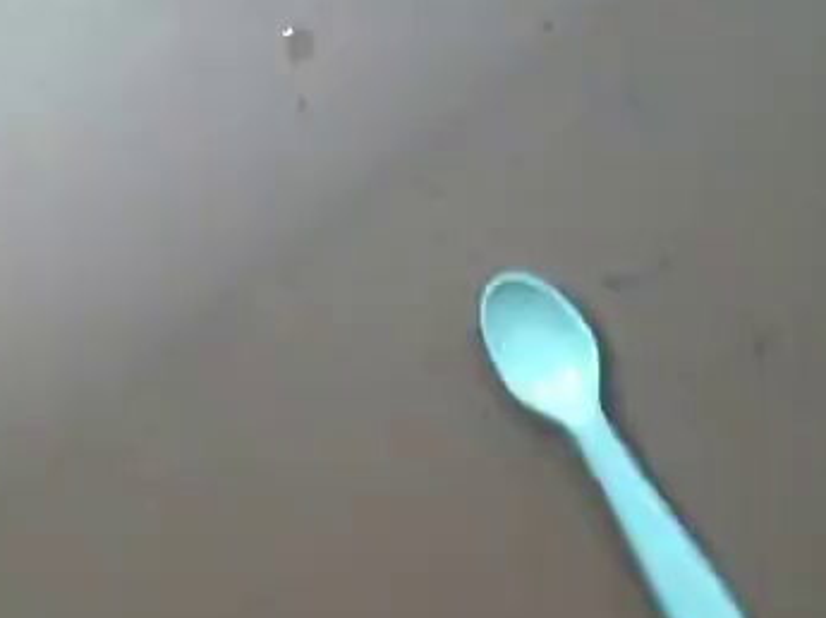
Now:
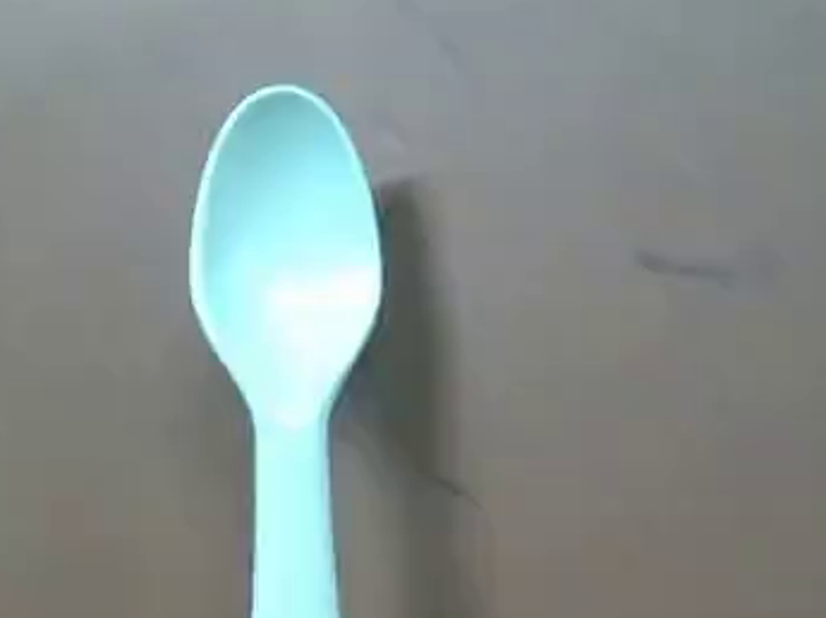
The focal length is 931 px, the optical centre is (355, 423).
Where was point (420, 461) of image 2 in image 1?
[530, 435]
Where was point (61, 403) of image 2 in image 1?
[306, 476]
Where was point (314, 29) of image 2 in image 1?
[393, 229]
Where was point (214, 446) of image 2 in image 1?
[410, 468]
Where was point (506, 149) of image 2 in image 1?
[523, 263]
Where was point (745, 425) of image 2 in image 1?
[689, 361]
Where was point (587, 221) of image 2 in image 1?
[578, 287]
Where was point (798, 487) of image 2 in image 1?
[724, 382]
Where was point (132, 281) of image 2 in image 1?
[329, 394]
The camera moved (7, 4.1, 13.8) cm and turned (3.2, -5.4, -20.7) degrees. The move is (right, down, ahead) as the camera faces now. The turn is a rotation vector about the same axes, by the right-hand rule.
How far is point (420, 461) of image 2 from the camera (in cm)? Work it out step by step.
In image 1: (530, 435)
Lens distortion: small
Corrected for the turn = (530, 435) rotated by (-3.2, 5.4, 20.7) degrees = (596, 566)
Parallax in x = 596 − 420 = 176 px
Pixels from centre = 596 − 355 = 241 px
Depth = (focal length × move right − pixels from centre × move ahead) ÷ parallax = (931 × 7 − 241 × 13.8) ÷ 176 = (6517 − 3325.8) ÷ 176 = 3191.2 ÷ 176 = 18.1 cm
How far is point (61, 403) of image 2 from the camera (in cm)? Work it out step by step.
In image 1: (306, 476)
Lens distortion: small
Corrected for the turn = (306, 476) rotated by (-3.2, 5.4, 20.7) degrees = (367, 522)
Parallax in x = 367 − 61 = 306 px
Pixels from centre = 367 − 355 = 12 px
Depth = (focal length × move right − pixels from centre × move ahead) ÷ parallax = (931 × 7 − 12 × 13.8) ÷ 306 = (6517 − 165.6) ÷ 306 = 6351.4 ÷ 306 = 20.8 cm
